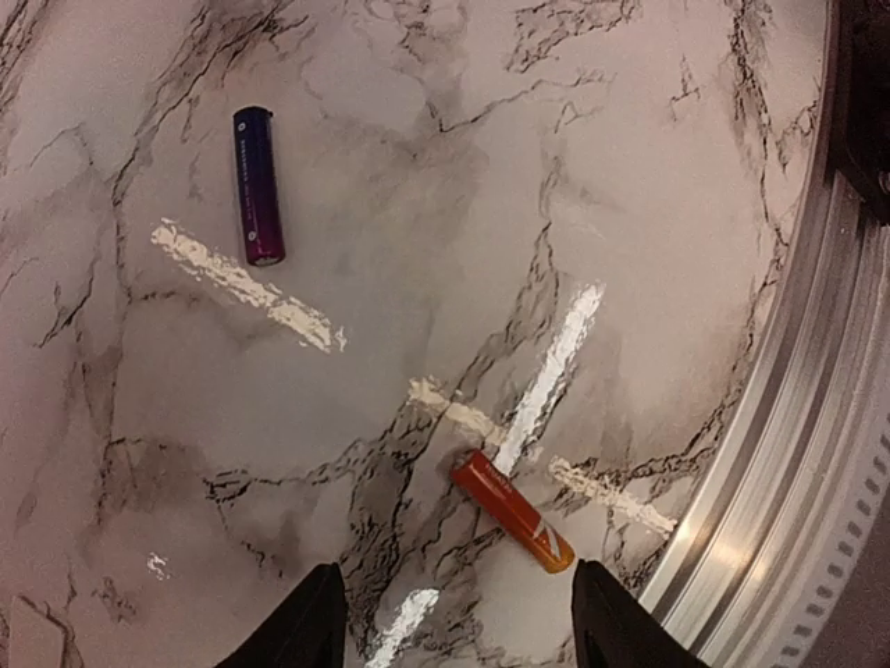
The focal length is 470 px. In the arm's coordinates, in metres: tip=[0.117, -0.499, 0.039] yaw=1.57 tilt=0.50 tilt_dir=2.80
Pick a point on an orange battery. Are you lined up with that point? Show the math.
Orange battery: pixel (477, 476)
Going straight down, the gripper lands at: (440, 542)
Error right in the picture ≈ 0.010 m
Error up in the picture ≈ 0.020 m
Picture right, in the arm's axes = (cos(yaw), sin(yaw)) = (cos(1.57), sin(1.57)) = (0.001, 1.000)
Picture up, in the arm's axes = (-sin(yaw), cos(yaw)) = (-1.000, 0.001)
Move = error right × picture right + error up × picture up = 0.010 × (0.001, 1.000) + 0.020 × (-1.000, 0.001) = (-0.020, 0.010) m
New position = tip + move = (0.117, -0.499) + (-0.020, 0.010) = (0.097, -0.489) m
Length of the move = √((-0.020)² + 0.010²) = 0.022 m
Lined up (within 0.02 m)? 0.022 ≥ 0.02, so no
